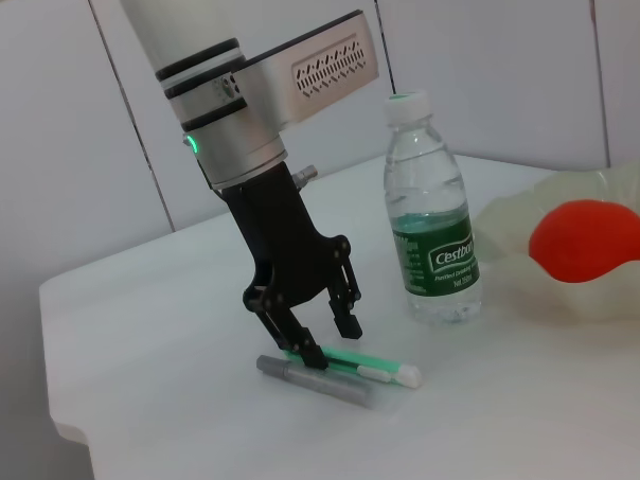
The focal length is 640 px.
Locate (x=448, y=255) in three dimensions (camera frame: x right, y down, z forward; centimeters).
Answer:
(9.4, 1.2, 47.1)

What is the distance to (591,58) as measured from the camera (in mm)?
680

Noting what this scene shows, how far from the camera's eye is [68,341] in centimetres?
66.0

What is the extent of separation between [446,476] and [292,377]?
6.16 inches

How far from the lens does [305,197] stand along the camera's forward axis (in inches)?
37.07

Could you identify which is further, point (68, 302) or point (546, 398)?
point (68, 302)

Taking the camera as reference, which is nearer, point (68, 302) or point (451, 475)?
point (451, 475)

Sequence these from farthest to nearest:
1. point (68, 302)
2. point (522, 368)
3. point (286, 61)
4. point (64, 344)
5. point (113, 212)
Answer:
point (113, 212) → point (68, 302) → point (64, 344) → point (522, 368) → point (286, 61)

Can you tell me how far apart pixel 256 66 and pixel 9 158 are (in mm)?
619

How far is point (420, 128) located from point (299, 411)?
21.5 cm

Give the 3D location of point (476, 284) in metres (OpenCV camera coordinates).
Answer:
(0.119, 0.034, 0.491)

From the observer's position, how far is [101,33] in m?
0.854

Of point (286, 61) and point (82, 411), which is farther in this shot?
point (82, 411)

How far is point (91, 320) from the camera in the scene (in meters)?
0.703

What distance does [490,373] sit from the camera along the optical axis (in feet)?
1.395

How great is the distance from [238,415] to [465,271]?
0.642 ft

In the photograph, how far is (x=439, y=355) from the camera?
461 millimetres

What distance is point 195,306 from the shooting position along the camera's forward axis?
66.3 centimetres

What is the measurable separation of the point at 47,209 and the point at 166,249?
6.71 inches

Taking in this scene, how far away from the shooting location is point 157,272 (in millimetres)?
794

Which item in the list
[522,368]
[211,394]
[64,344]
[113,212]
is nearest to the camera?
[522,368]

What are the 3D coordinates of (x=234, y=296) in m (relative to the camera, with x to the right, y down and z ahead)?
(-0.088, 0.058, 0.664)

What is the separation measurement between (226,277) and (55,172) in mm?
319
